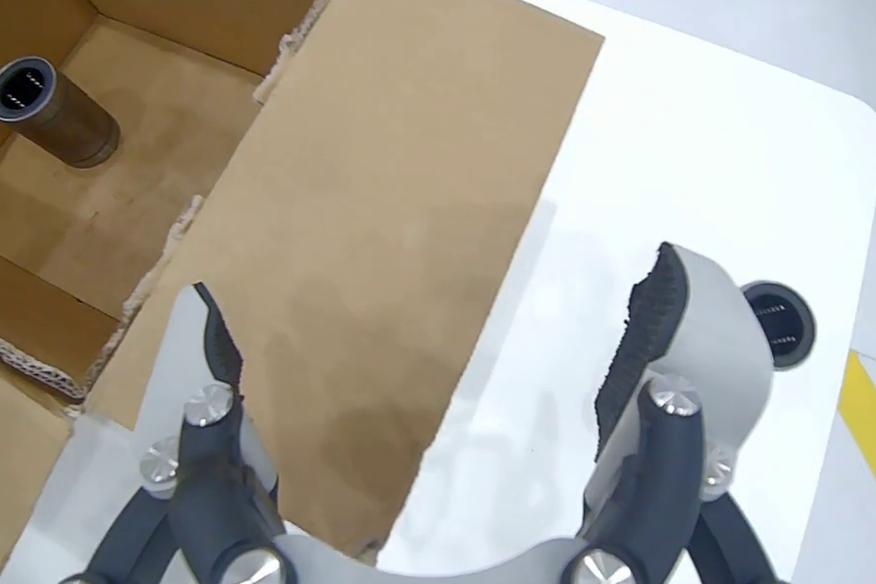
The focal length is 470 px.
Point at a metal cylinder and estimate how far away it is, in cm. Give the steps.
Location: (31, 98)
Edge pixels: (34, 143), (74, 84)
Size in pixels = sqrt((74 - 34)^2 + (143 - 84)^2) = 71 px
True size ≈ 4.9 cm
Depth = focal length * true size / size in pixels = 470 * 4.9 / 71 = 32.4 cm
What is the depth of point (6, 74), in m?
0.303
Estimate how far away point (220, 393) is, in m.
0.088
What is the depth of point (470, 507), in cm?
30.0
